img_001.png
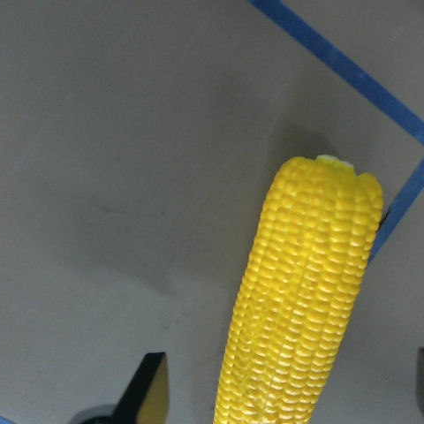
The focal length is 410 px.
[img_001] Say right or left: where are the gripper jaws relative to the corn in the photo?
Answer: left
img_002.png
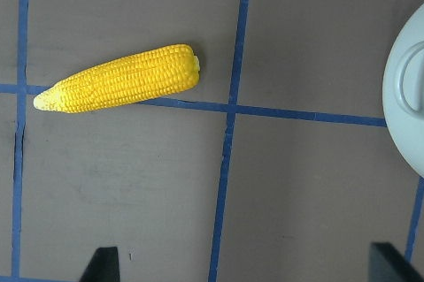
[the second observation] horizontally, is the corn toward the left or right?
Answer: left
